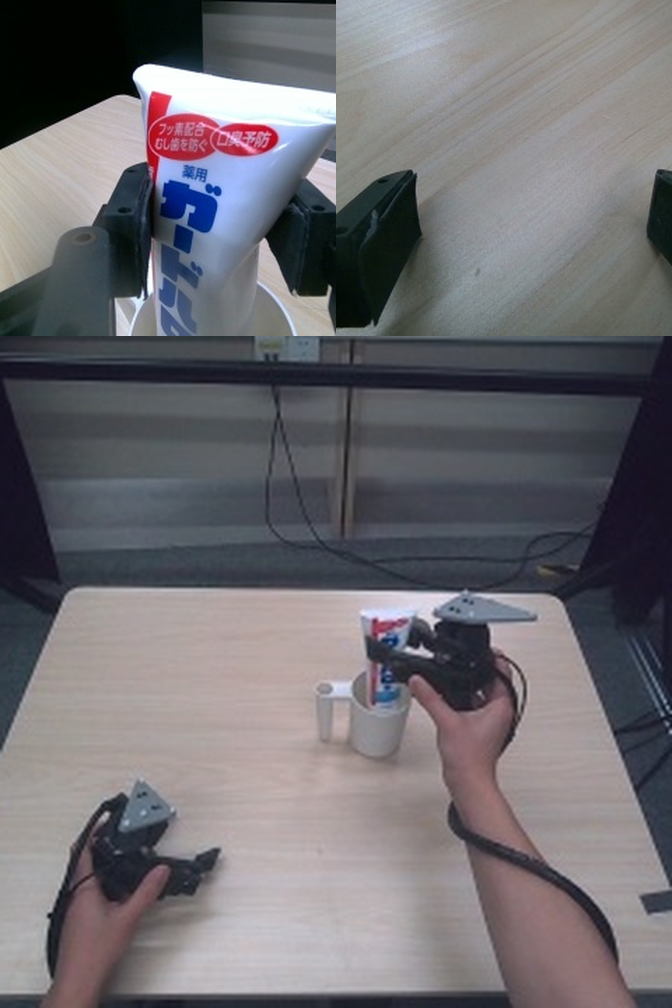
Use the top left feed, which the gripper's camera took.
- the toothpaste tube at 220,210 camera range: 7.4 cm
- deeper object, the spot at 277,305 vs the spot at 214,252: the spot at 277,305
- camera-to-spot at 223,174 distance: 7.2 cm
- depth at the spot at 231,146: 6.9 cm
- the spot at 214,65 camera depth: 162.8 cm
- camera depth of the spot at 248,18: 135.6 cm
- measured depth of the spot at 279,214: 7.8 cm
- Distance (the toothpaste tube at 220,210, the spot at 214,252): 1.2 cm
